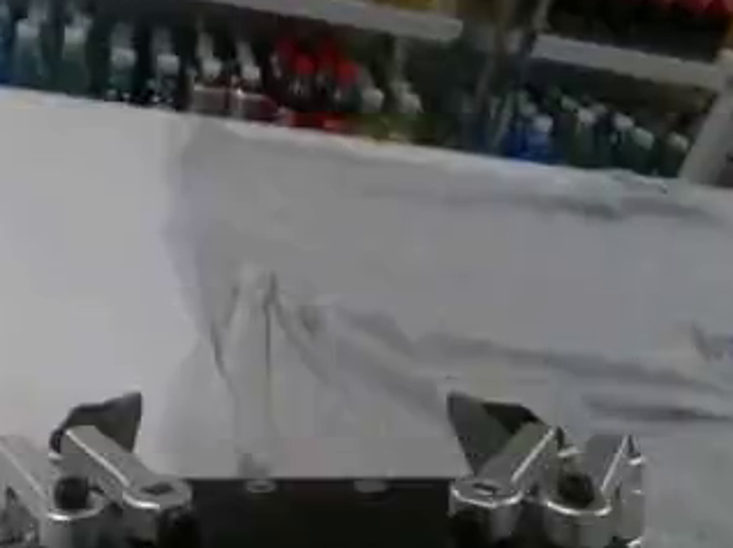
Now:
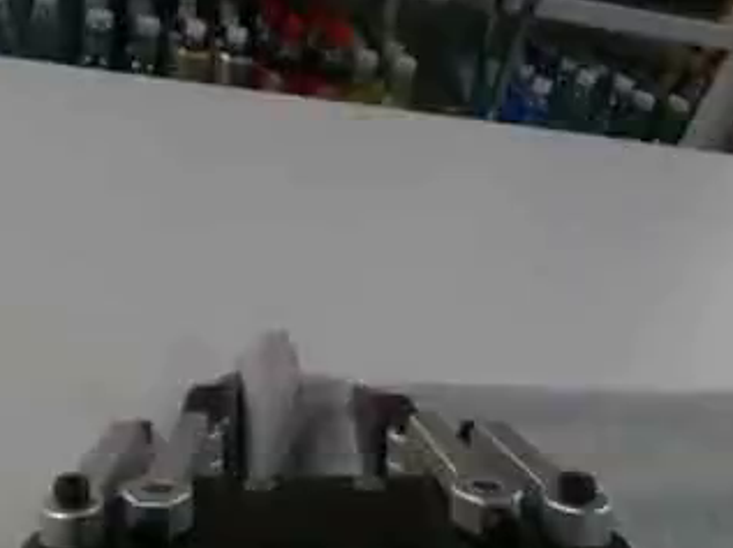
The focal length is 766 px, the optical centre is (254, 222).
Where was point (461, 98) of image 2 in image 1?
[464, 133]
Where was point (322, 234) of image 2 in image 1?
[268, 231]
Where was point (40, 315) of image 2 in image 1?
[34, 280]
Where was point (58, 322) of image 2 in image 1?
[48, 286]
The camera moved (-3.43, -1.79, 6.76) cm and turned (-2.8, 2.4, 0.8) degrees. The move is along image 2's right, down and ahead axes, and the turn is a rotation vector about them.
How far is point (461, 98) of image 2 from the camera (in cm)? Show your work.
Same point in image 1: (464, 133)
Lens distortion: small
With the camera's turn undone = (464, 133) rotated by (2.8, -2.4, -0.8) degrees = (430, 93)
Shift in x = 430 − 461 = -31 px
Pixels from centre = 430 − 254 = 176 px
Depth = (focal length × move right − pixels from centre × move ahead) / shift = (766 × (-3.43) − 176 × 6.76) / (-31) = (-2627.38 − 1189.76) / (-31) = -3817.14 / (-31) = 123.1 cm
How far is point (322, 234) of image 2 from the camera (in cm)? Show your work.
Same point in image 1: (268, 231)
Lens distortion: small
With the camera's turn undone = (268, 231) rotated by (2.8, -2.4, -0.8) degrees = (236, 194)
Shift in x = 236 − 322 = -86 px
Pixels from centre = 236 − 254 = -18 px
Depth = (focal length × move right − pixels from centre × move ahead) / shift = (766 × (-3.43) − (-18) × 6.76) / (-86) = (-2627.38 − (-121.68)) / (-86) = -2505.7 / (-86) = 29.1 cm
